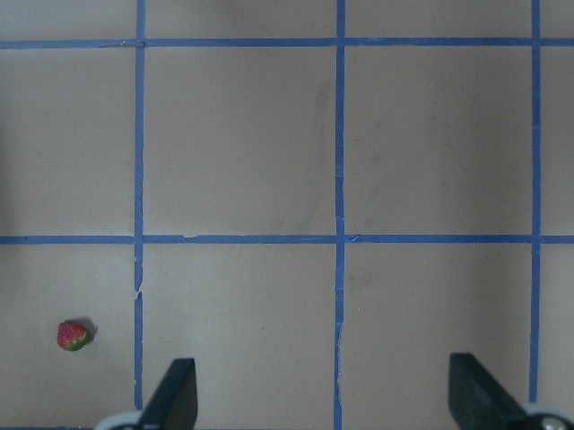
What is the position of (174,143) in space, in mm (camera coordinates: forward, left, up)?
(501, 137, 87)

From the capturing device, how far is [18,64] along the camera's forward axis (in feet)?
1.645

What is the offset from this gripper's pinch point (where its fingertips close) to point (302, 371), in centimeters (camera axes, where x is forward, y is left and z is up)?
(34.4, -0.5, -13.0)

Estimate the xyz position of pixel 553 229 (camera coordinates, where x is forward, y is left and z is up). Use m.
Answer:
(0.499, -0.319, -0.016)

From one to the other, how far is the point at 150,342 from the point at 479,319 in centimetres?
39.9

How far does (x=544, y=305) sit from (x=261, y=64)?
44.8cm

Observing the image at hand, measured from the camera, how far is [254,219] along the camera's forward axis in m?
0.502

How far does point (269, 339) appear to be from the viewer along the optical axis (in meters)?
0.504

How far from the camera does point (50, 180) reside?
502mm

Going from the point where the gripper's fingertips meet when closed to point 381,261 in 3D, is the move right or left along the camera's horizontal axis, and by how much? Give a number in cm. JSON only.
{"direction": "right", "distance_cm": 10.0}

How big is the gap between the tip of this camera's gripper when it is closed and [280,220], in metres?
0.346

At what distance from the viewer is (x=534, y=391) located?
502mm

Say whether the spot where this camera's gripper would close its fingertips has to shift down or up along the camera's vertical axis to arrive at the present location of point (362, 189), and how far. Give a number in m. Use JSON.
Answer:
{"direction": "up", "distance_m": 0.090}

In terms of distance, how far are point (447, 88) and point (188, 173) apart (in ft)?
1.071

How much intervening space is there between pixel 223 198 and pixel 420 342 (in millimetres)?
294

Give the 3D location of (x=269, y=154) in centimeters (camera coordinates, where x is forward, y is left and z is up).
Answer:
(50.1, 2.3, 7.4)

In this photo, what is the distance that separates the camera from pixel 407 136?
0.500m

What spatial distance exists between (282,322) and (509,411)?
1.333 ft

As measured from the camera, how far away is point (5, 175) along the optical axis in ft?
1.650

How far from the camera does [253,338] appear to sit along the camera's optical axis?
0.504 meters

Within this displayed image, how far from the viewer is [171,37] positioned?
500 millimetres

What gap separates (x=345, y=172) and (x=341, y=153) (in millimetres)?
23
